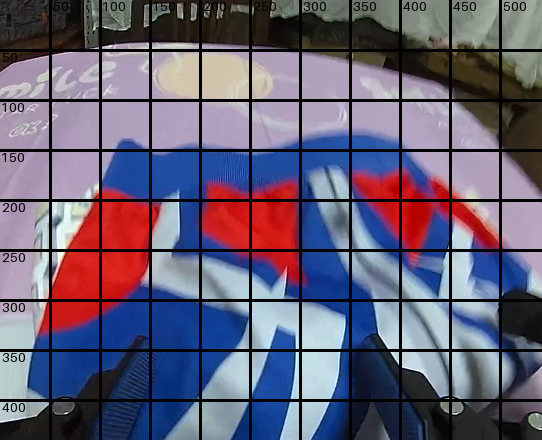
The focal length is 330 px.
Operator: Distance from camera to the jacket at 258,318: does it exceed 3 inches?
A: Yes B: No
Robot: A
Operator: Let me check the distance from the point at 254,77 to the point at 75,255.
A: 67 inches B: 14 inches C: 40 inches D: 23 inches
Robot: B
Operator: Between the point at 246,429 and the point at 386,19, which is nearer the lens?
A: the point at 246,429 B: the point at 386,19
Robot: A
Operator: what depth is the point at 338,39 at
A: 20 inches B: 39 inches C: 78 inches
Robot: B
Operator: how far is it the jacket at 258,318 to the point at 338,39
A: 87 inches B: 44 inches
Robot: B
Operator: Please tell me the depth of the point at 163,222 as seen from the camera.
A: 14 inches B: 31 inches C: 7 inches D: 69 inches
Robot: C
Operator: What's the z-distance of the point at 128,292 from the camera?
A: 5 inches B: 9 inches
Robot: A
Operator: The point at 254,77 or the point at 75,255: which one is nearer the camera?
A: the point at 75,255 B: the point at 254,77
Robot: A
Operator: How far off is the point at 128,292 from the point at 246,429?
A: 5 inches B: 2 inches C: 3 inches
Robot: C
